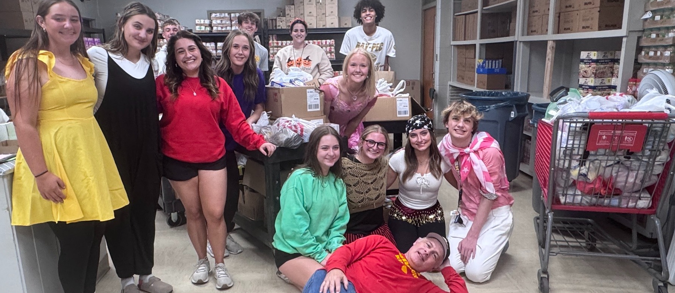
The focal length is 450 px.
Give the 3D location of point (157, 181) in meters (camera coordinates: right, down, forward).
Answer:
(-0.88, 0.17, 2.18)

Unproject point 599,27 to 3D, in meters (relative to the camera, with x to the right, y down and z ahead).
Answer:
(2.01, -0.91, 3.47)

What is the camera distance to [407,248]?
8.31 feet

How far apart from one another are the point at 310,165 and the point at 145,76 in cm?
87

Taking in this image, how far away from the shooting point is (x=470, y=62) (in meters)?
5.97

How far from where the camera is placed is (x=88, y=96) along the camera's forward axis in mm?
1785

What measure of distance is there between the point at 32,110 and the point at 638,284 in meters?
2.97

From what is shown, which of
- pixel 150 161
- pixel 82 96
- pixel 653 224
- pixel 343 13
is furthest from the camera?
pixel 343 13

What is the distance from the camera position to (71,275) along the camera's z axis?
1904 millimetres

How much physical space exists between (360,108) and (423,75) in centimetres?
507

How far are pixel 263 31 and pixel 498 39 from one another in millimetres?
3562

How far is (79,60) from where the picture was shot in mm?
1810

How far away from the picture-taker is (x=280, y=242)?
2242 millimetres

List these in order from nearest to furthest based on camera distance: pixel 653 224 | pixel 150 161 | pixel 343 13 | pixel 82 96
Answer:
pixel 82 96 < pixel 150 161 < pixel 653 224 < pixel 343 13

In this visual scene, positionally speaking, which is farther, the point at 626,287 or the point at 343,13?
the point at 343,13

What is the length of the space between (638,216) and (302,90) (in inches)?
88.4

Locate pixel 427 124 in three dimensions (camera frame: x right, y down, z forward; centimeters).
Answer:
(49, -12, 246)

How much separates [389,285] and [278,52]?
259 centimetres

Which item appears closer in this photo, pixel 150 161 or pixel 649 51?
pixel 150 161

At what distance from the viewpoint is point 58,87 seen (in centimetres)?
168

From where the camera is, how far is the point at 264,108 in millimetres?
2885

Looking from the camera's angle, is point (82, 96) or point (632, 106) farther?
point (632, 106)

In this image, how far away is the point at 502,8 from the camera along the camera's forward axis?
5420 millimetres
